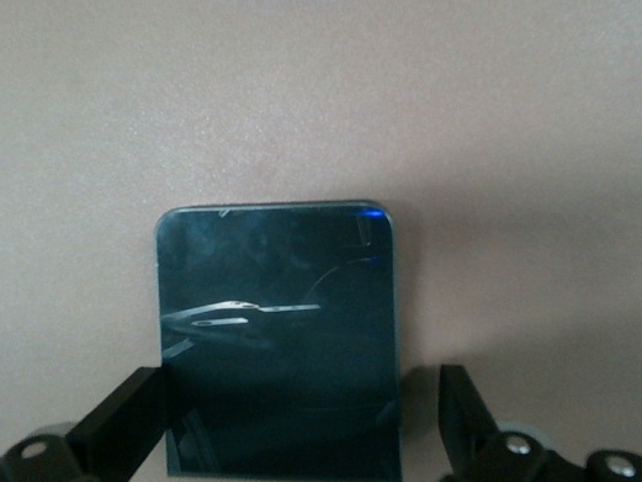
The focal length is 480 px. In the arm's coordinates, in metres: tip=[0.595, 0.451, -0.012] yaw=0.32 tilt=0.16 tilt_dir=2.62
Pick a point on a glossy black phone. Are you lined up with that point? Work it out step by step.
Glossy black phone: pixel (279, 312)
Where the gripper would land: (305, 376)
Gap right in the image ≈ -0.005 m
Gap up in the image ≈ 0.027 m
Image right, in the arm's axes = (cos(yaw), sin(yaw)) = (cos(0.32), sin(0.32)) = (0.949, 0.315)
Image up, in the arm's axes = (-sin(yaw), cos(yaw)) = (-0.315, 0.949)
Move = gap right · image right + gap up · image up = -0.005 · (0.949, 0.315) + 0.027 · (-0.315, 0.949) = (-0.013, 0.024) m
Goal = tip + move = (0.595, 0.451) + (-0.013, 0.024) = (0.582, 0.475) m
Length of the move = √((-0.013)² + 0.024²) = 0.027 m
Lined up (within 0.02 m)? 0.027 ≥ 0.02, so no
